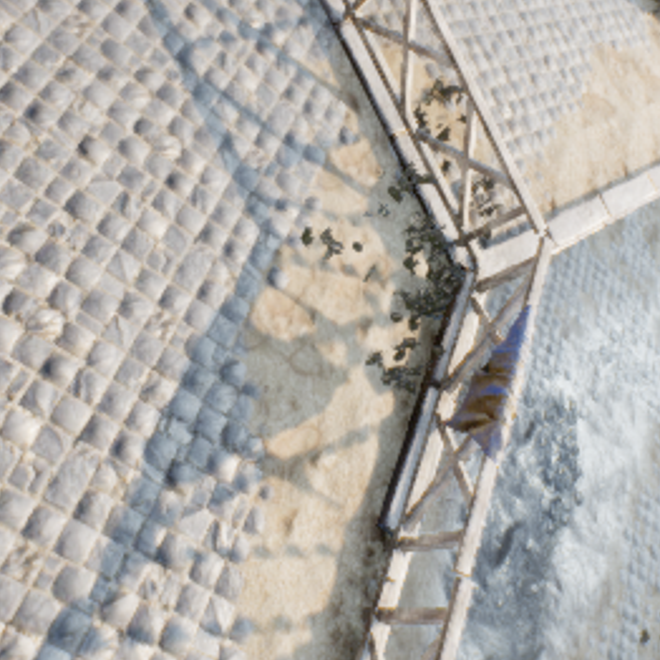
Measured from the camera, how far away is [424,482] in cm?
765

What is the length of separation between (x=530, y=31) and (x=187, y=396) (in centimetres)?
760

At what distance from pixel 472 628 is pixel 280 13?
8.73 metres

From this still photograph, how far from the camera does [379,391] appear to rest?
7897 mm

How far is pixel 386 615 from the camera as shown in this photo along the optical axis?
6.89m

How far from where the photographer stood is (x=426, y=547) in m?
7.02

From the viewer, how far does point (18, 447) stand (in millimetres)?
6027

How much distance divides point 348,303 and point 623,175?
5.66 metres

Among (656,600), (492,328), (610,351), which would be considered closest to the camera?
(492,328)

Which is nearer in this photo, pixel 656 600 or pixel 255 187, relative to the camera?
pixel 255 187

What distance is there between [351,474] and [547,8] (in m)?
7.94

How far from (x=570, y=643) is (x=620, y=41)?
31.3 ft

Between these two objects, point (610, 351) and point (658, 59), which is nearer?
point (658, 59)

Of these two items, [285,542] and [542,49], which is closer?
[285,542]

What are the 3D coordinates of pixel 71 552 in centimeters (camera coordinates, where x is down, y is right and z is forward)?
(153, -180, 605)

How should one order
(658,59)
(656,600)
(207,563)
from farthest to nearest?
(656,600) → (658,59) → (207,563)

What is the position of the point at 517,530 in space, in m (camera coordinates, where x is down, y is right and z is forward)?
(3.04, 2.96, 12.84)

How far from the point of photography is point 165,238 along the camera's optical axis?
7061 millimetres

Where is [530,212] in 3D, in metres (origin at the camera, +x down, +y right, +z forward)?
(-1.22, 2.06, 8.01)

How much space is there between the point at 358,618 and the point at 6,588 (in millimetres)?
2867

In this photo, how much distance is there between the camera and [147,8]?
24.8 ft

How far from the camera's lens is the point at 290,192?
7.94 m

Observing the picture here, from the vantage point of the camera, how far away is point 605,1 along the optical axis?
12536mm
